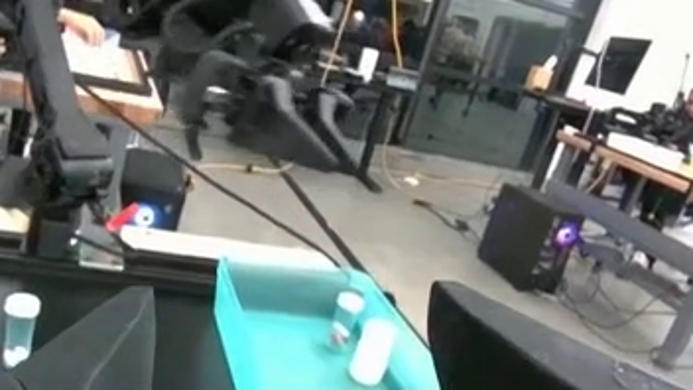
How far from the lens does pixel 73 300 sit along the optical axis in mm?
639

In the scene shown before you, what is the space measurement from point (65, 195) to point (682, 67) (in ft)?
16.72

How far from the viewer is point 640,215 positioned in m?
3.64

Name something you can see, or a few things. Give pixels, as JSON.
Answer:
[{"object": "teal bin", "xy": [298, 375]}]

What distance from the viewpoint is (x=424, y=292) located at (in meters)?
3.18

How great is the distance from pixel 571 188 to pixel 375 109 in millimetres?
1750

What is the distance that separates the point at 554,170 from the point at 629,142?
1.592 ft

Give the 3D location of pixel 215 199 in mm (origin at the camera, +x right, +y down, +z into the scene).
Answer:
(-738, 27, 3523)

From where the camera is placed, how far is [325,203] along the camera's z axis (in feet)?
13.42

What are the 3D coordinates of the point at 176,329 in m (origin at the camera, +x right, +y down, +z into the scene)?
(-0.179, 0.141, 0.649)

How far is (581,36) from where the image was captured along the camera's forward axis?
5799mm

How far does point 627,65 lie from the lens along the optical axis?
13.072 feet

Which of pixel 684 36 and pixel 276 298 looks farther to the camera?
pixel 684 36

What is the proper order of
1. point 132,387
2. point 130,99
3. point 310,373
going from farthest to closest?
point 130,99 → point 310,373 → point 132,387

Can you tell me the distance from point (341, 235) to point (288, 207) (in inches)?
15.91

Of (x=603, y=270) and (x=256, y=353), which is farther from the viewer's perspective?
(x=603, y=270)

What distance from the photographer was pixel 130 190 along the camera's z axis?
2124 millimetres

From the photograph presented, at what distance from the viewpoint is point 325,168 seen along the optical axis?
1.545 ft
